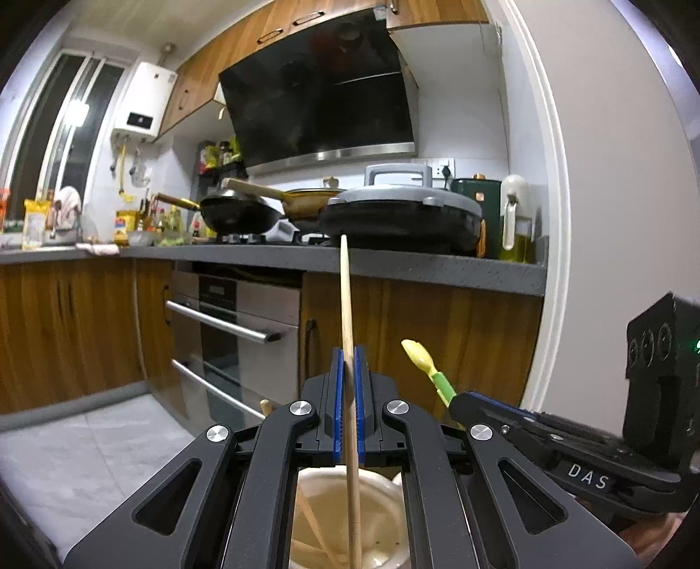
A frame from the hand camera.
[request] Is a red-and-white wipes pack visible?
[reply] no
[request] In this picture, how far from the camera is the spot at pixel x=190, y=117? [m]
[reply] 1.071m
[request] Please tell me the depth of the spot at pixel x=365, y=259 as seen from the camera. [m]
[reply] 0.437m
[request] Find the cream ceramic holder and give the pixel. If something is missing from the image, reply none.
[reply] x=385, y=486
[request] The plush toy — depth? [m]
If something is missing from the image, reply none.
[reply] none
